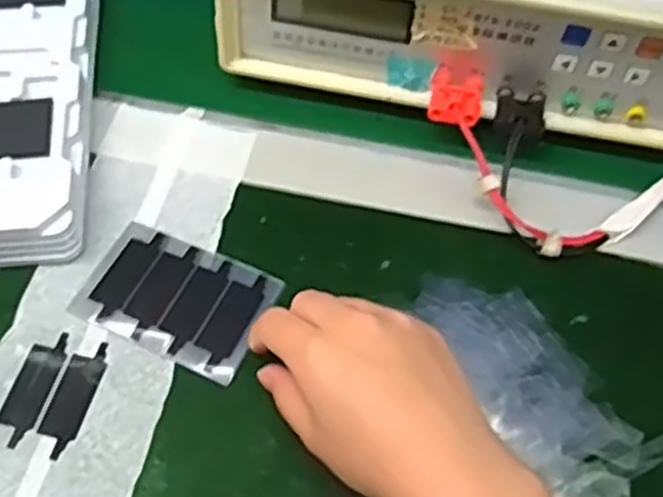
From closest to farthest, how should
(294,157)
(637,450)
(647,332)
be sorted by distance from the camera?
(637,450), (647,332), (294,157)

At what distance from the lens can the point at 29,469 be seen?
34.9 cm

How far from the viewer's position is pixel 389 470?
30.0 cm

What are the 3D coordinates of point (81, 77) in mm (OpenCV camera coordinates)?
(-148, -102, 452)

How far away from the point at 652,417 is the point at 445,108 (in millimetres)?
198

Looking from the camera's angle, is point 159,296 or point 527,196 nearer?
point 159,296

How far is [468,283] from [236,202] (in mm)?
138

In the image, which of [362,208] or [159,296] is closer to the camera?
[159,296]

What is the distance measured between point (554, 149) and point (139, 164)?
25.0cm

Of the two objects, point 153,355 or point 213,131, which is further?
point 213,131

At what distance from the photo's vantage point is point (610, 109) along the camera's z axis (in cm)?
45.8

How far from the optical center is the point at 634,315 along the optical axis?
419 mm

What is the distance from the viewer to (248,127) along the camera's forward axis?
0.477m

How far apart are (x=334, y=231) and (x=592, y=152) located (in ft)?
0.553

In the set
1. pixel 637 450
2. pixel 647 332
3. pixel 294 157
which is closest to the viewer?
pixel 637 450

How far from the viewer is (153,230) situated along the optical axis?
0.428 metres

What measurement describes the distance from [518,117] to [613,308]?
11.8cm

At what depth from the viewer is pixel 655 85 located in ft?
1.445

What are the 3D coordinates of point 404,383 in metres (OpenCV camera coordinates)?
(0.029, 0.054, 0.306)

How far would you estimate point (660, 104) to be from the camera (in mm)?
450

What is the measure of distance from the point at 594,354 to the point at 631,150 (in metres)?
0.143

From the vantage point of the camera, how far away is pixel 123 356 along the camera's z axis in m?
0.383

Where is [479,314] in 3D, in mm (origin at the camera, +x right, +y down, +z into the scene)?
(78, 35, 410)
